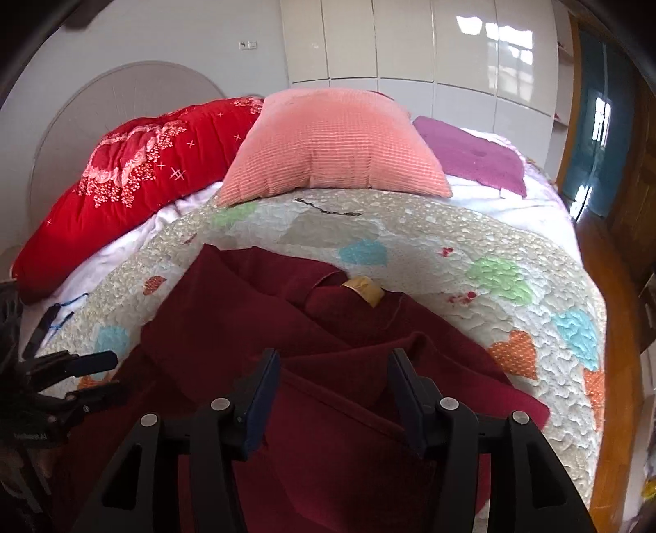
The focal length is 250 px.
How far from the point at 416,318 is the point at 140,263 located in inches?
17.28

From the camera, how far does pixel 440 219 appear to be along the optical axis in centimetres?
34.9

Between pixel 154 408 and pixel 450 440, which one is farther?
pixel 154 408

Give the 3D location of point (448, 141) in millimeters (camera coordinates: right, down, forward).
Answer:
(318, -402, 537)

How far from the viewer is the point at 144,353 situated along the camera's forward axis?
0.709 feet

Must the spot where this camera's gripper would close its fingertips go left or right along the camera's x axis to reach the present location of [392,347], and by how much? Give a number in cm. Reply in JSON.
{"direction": "right", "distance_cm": 4.7}

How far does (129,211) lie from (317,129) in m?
0.44

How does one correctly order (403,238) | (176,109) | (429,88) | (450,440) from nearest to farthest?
(450,440) → (403,238) → (176,109) → (429,88)

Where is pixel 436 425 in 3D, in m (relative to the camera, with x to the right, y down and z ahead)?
(0.034, 0.043, 0.068)

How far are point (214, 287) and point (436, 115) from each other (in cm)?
183.6

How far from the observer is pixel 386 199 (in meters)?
0.40

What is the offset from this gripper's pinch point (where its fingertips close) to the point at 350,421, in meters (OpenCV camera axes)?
(0.011, 0.041, 0.008)

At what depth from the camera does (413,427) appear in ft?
0.24

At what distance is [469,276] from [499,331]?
0.262 ft

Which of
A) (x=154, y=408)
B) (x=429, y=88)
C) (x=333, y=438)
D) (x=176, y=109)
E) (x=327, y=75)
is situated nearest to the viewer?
(x=333, y=438)

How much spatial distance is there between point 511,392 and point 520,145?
1848 mm

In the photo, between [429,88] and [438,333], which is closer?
[438,333]

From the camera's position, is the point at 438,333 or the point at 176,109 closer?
the point at 438,333

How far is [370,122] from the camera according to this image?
351 millimetres

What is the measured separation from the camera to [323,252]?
0.32m

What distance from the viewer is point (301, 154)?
0.36 m

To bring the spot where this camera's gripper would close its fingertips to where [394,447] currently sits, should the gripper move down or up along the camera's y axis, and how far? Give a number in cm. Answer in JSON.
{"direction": "down", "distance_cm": 5.4}

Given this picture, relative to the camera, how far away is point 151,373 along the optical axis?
0.20 m

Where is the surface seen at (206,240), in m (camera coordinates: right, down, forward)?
(-0.203, -0.084, 0.376)

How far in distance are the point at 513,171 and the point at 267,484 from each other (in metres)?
0.71

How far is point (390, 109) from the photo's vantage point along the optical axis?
38.8 centimetres

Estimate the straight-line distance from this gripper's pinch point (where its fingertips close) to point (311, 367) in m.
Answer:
0.06
